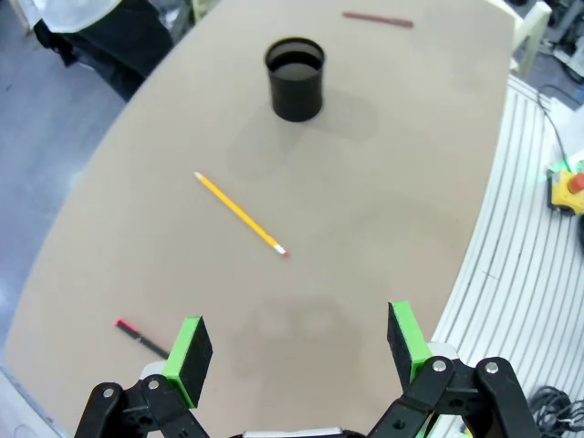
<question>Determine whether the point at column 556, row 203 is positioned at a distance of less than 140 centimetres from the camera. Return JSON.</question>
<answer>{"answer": true}</answer>
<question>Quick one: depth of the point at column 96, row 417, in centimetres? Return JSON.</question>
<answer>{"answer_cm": 7.6}</answer>
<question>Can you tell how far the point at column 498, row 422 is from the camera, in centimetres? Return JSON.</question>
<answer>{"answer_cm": 6.7}</answer>
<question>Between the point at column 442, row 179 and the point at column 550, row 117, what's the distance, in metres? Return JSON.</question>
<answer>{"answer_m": 0.502}</answer>
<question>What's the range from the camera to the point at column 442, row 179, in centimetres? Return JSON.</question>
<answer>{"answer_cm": 45.8}</answer>
